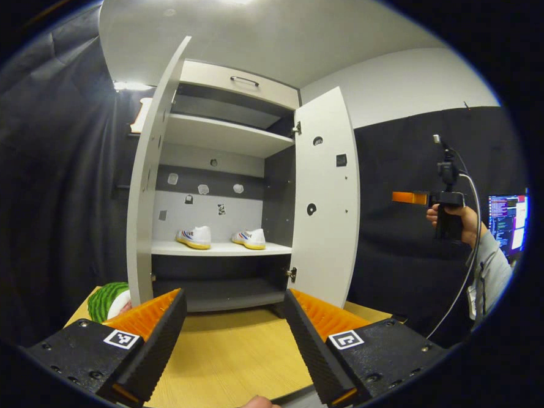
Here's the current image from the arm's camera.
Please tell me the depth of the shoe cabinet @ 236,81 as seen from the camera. about 592 mm
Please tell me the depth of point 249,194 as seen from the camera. about 857 mm
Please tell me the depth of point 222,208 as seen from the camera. about 786 mm
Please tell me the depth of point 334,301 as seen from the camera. about 431 mm
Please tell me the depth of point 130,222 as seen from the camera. about 200 mm
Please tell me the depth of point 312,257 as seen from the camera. about 539 mm
